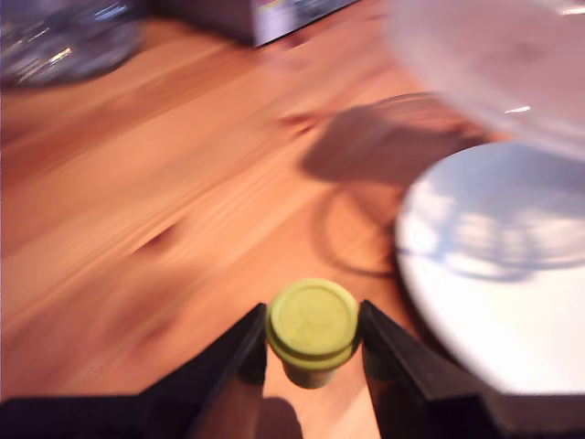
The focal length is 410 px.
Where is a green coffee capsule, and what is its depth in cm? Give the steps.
Pixel: (312, 326)
Edge pixels: (277, 294), (345, 362)
Size in pixels = √((345 - 277)² + (362 - 294)²) = 96 px
Physical size ≈ 2.8 cm
Distance from the camera = focal length · physical size / size in pixels = 410 · 2.8 / 96 = 12.0 cm
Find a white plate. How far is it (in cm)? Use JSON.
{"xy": [497, 273], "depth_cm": 22.6}
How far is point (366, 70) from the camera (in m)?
0.383
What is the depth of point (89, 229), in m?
0.243
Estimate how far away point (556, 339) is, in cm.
20.2
